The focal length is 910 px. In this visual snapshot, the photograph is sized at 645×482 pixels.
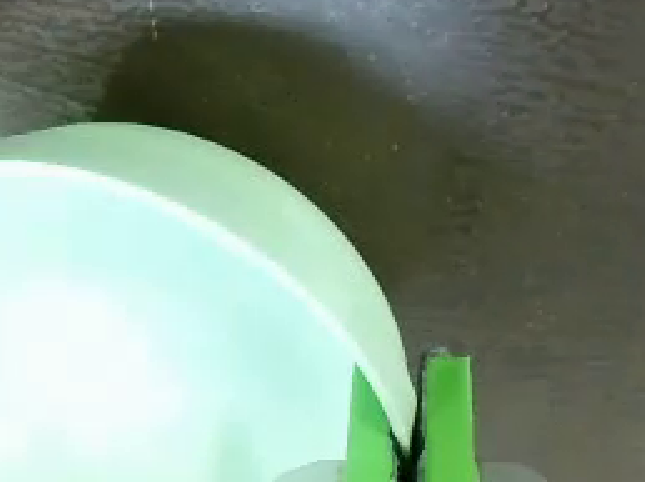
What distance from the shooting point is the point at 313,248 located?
13.3cm

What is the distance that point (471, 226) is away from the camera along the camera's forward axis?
17.8cm

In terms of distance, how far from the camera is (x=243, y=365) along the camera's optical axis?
0.575 ft

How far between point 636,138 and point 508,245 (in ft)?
0.11

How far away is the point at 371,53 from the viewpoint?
0.16 m

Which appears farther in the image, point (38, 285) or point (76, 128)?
point (38, 285)

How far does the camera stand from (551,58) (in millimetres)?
155

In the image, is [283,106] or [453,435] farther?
[283,106]

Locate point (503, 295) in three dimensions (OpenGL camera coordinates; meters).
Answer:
(0.037, -0.012, -0.186)

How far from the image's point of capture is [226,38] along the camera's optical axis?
168mm

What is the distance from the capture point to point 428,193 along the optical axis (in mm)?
176

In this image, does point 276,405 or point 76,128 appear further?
point 276,405

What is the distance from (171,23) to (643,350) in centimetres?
11.9

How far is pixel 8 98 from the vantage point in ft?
0.62

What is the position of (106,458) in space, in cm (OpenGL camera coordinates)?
(-4.7, -4.7, -18.8)

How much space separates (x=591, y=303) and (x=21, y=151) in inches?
4.56

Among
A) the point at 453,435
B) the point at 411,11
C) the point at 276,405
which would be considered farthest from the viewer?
the point at 276,405

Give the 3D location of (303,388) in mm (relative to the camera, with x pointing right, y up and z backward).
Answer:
(-4, -28, -171)

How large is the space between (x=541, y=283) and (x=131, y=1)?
0.327 feet

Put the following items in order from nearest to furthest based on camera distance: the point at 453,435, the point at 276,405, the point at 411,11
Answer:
the point at 453,435 → the point at 411,11 → the point at 276,405

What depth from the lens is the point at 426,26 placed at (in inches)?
6.17
